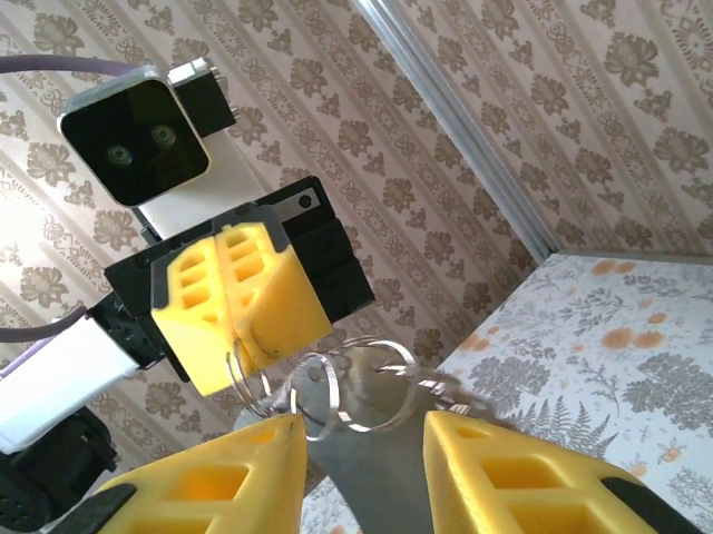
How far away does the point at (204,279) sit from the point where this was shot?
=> Approximately 15 centimeters
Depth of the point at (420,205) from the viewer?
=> Approximately 86 centimeters
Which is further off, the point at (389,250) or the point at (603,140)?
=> The point at (389,250)
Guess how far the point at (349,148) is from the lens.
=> Approximately 81 centimeters
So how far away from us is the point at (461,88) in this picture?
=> Approximately 80 centimeters
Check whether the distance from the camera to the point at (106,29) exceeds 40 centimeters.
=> Yes
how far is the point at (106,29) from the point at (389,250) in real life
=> Approximately 60 centimeters
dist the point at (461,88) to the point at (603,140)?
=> Approximately 28 centimeters
